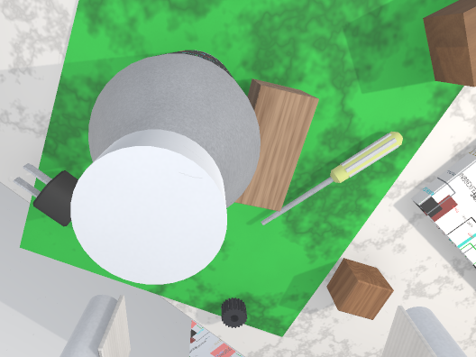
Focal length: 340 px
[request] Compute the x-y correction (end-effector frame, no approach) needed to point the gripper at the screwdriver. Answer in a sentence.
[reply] Lining the jaws up with the screwdriver requires a translation of 7.4 centimeters to the right and 0.8 centimeters up.
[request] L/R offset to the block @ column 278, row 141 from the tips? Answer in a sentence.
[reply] The lateral offset of the block @ column 278, row 141 from the gripper fingertips is 1.9 centimeters to the right.
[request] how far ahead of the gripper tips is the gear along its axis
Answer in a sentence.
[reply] Only counting the approach direction, the gear is forward of the fingertip plane by 13.4 centimeters.
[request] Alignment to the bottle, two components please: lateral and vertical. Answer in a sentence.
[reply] In its own frame, the gripper should go toward the bottle by 2.2 centimeters to the left and 6.2 centimeters up.
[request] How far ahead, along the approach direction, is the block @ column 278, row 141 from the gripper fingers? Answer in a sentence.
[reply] In the pointing direction, the distance still to close between the jaws and the block @ column 278, row 141 is 10.7 centimeters.
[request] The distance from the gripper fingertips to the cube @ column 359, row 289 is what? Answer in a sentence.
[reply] Right now, the cube @ column 359, row 289 is 17.2 centimeters from the gripper tips.
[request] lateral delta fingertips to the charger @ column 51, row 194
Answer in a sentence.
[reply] Relative to the jaws, the side-to-side position of the charger @ column 51, row 194 is 12.0 centimeters to the left.
